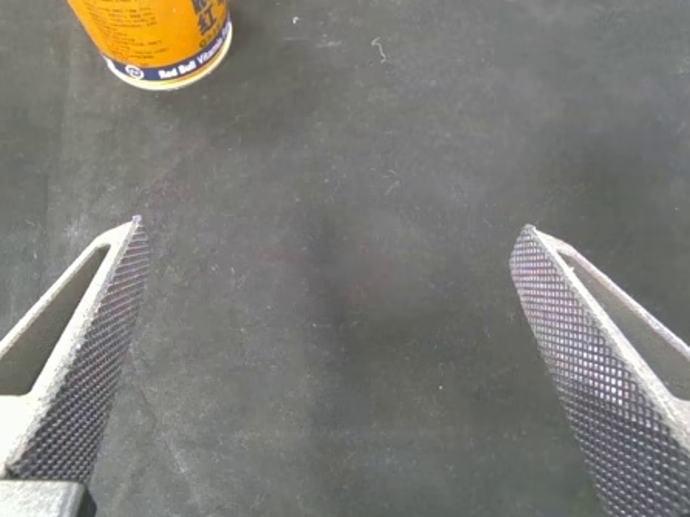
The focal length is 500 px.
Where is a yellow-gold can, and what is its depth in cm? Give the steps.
Pixel: (145, 28)
Endpoints: (88, 36), (232, 36)
Size in pixels = 232 − 88 = 144 px
Physical size ≈ 6.3 cm
Depth = focal length × physical size ÷ size in pixels = 500 × 6.3 ÷ 144 = 21.9 cm
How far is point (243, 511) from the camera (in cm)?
17.7
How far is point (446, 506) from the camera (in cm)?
17.3
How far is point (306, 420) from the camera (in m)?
0.18
